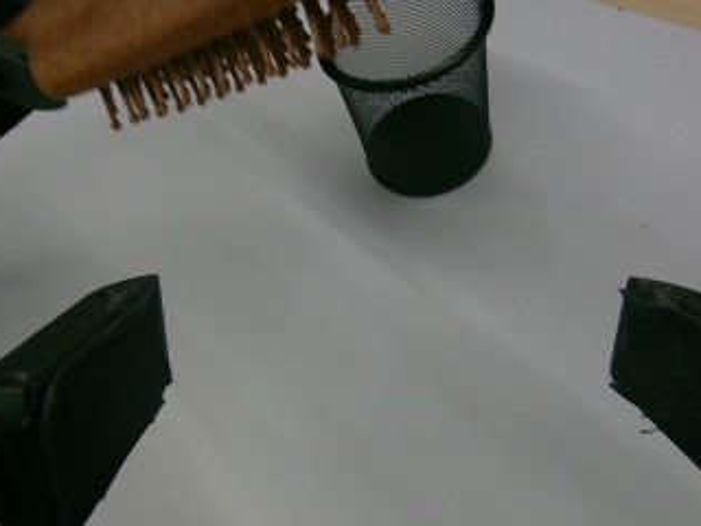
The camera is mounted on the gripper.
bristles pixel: x=211, y=66
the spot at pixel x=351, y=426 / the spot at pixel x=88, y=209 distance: 11.3 in
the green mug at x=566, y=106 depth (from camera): not in this picture
